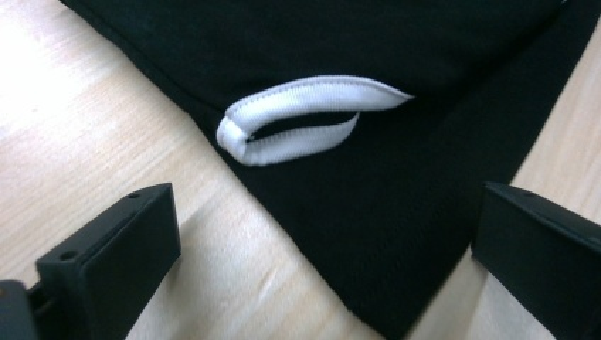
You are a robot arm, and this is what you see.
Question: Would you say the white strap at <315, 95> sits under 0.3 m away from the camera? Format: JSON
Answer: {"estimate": true}

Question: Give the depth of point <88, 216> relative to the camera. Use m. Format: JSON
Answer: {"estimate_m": 0.107}

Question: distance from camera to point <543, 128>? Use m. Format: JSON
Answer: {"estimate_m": 0.125}

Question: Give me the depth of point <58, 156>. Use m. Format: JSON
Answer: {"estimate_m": 0.118}

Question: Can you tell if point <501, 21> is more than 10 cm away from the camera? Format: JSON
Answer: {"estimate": true}

